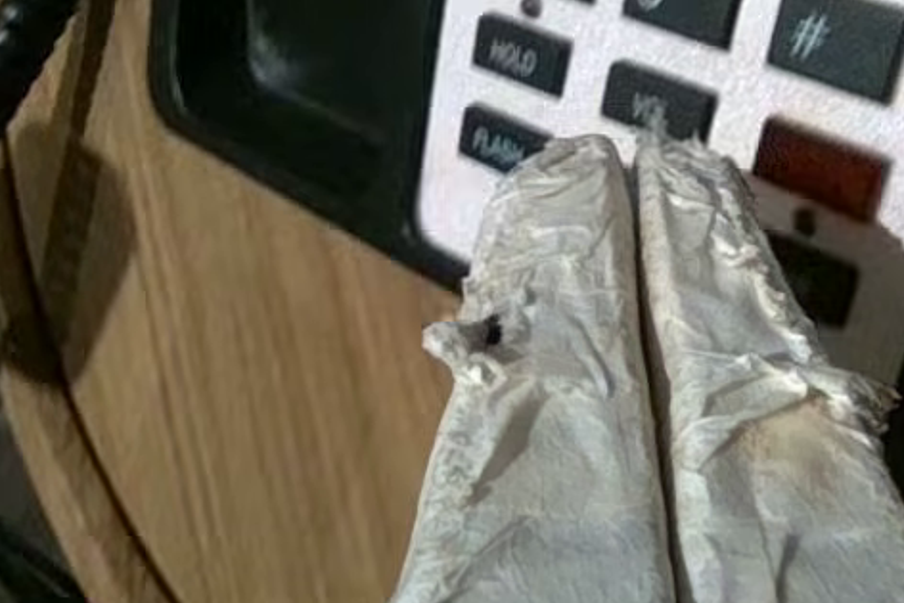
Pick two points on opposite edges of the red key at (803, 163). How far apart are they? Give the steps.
Actual span ≈ 1.4 cm
Edge pixels: (760, 147), (883, 194)
Span in the image = √((883 − 760)² + (194 − 147)²) = 132 px
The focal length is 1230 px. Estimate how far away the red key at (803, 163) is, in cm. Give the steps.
Distance = focal length × actual span / span in the image = 1230 × 1.4 / 132 = 13.0 cm
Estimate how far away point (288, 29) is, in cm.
19.7
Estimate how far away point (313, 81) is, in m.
0.196
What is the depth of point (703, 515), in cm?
8.3
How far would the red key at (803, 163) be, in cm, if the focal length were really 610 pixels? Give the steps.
Distance = focal length × actual span / span in the image = 610 × 1.4 / 132 = 6.5 cm
